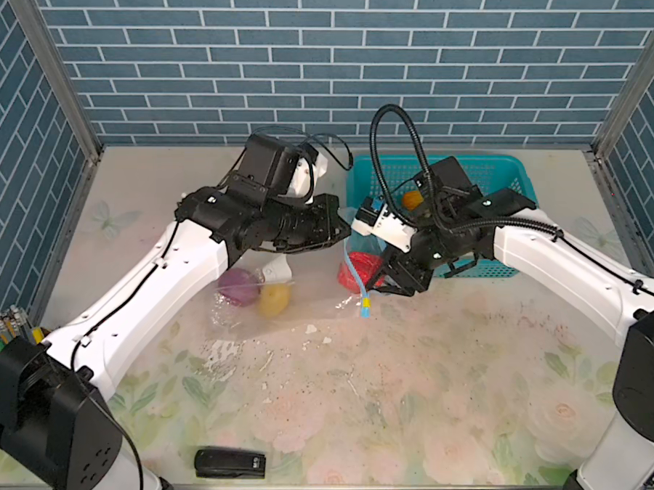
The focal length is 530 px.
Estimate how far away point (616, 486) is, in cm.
61.1
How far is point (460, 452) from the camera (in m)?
0.825
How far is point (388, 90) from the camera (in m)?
1.150
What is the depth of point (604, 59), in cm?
109.0
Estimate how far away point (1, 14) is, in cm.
93.5
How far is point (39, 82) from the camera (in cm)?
106.7
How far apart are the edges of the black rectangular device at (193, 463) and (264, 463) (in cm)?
10.3
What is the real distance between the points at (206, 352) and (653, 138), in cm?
97.2
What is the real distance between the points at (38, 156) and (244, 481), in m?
0.716
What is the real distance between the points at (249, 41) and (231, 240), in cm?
61.8
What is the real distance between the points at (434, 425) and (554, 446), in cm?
18.6
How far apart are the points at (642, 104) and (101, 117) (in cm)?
118.1
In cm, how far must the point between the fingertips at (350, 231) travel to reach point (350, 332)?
25.1
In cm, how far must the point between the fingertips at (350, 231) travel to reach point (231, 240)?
27.0
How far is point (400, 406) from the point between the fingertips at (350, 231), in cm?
31.0
